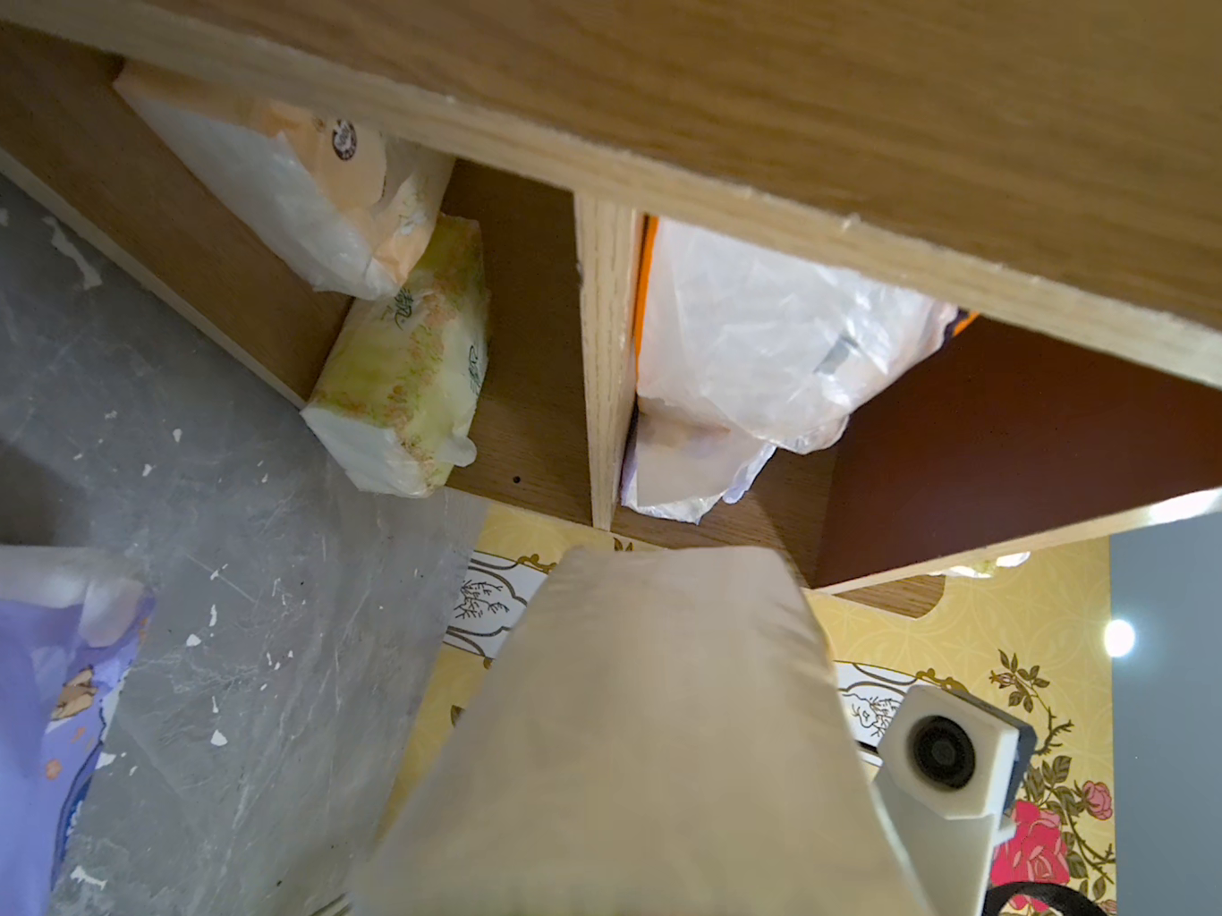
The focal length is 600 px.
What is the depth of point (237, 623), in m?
0.31
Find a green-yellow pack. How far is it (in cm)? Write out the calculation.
Position in the image: (405, 373)
Opposite edges: (334, 344), (487, 364)
Size in pixels = √((487 - 334)² + (364 - 344)²) = 154 px
Physical size ≈ 7.5 cm
Distance = focal length × physical size / size in pixels = 600 × 7.5 / 154 = 29.2 cm
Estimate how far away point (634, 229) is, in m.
0.11
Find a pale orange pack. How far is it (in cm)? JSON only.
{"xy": [301, 178], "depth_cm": 17.9}
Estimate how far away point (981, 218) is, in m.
0.09
